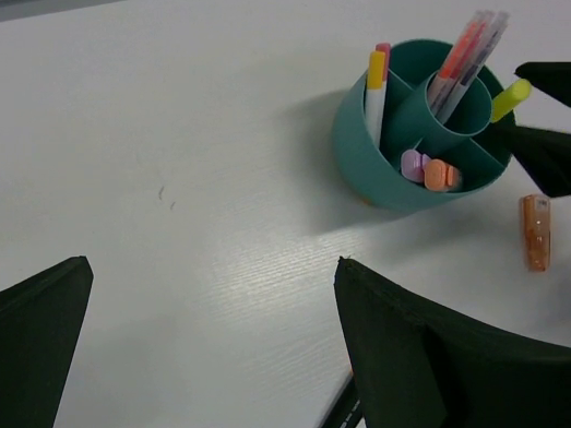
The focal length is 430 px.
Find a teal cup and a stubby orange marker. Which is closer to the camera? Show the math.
Teal cup: pixel (382, 191), depth ≈ 39.4 cm
Stubby orange marker: pixel (535, 205), depth ≈ 46.3 cm
Comparison: 39.4 < 46.3
Closer to the camera: teal cup
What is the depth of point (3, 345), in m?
0.094
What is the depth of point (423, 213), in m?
0.454
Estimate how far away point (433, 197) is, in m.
0.366
